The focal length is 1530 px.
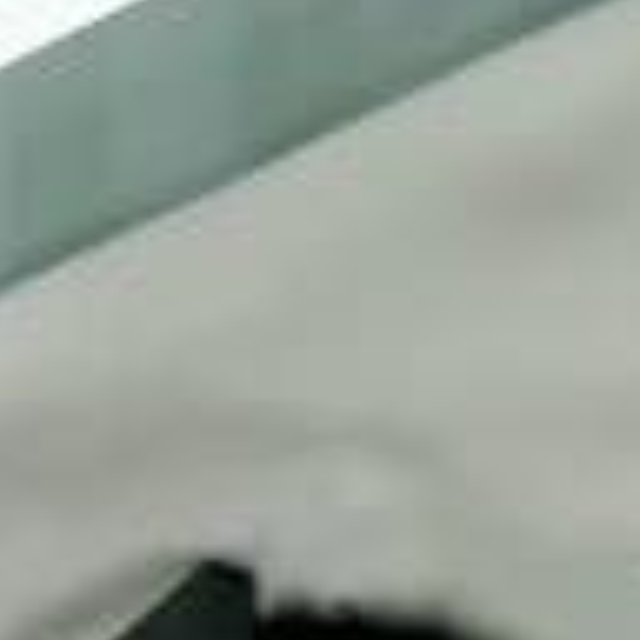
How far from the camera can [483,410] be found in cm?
32.1

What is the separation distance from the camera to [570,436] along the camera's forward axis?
310 millimetres

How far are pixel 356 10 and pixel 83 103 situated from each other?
0.088 m

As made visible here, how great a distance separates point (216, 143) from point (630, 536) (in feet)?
0.474

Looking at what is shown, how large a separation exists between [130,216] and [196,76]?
40mm

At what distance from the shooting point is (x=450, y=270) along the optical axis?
13.00 inches

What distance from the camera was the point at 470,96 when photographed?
33.1 centimetres

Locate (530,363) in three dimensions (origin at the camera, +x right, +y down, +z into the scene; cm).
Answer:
(4.3, 0.9, 31.7)

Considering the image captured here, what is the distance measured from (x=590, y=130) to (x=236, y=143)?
9.7 cm

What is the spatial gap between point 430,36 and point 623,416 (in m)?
0.100

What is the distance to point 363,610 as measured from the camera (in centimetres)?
16.6

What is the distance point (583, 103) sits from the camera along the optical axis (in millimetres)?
316

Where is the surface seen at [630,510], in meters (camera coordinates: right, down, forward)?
(0.060, 0.037, 0.302)

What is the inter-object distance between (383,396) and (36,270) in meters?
0.121

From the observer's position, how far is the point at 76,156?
40.7cm

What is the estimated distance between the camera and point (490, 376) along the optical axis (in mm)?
321

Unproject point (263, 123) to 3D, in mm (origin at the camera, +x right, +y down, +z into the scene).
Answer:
(-14, -48, 372)

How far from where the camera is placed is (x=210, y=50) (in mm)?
386
